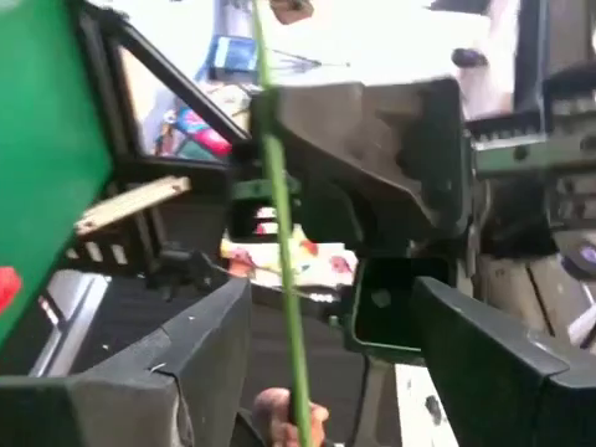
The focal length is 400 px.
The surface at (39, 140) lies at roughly 15.3 in from the camera.
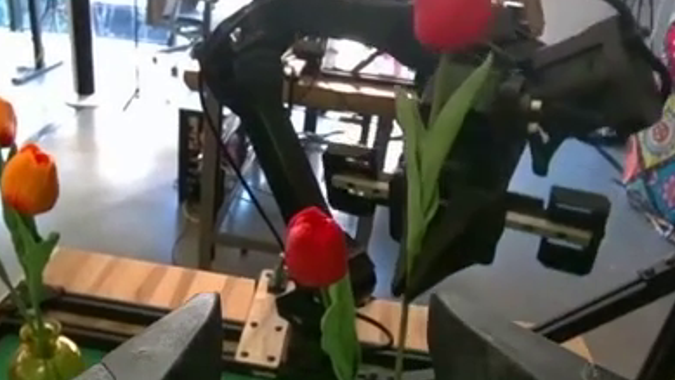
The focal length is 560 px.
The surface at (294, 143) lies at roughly 22.6 in from the camera.
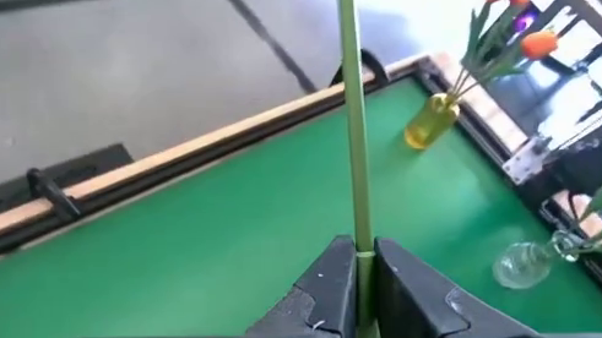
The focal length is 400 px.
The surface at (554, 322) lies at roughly 25.8 in from the camera.
